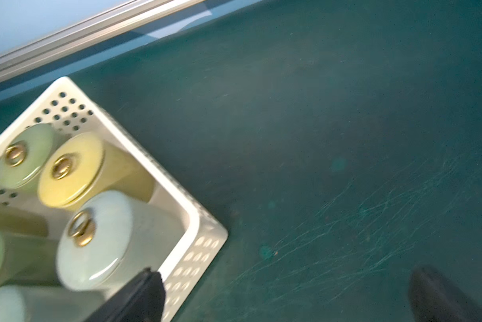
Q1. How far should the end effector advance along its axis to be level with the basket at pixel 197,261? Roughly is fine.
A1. 12 cm.

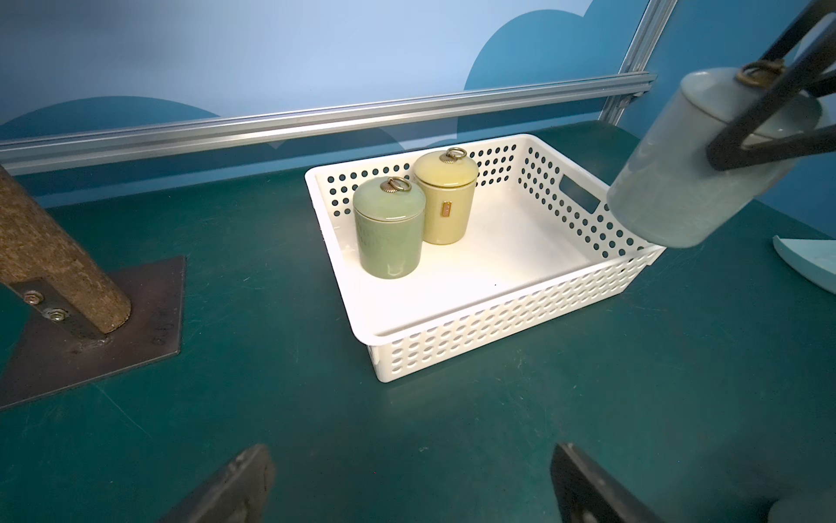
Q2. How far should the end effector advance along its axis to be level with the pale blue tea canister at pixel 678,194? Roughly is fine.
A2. 14 cm.

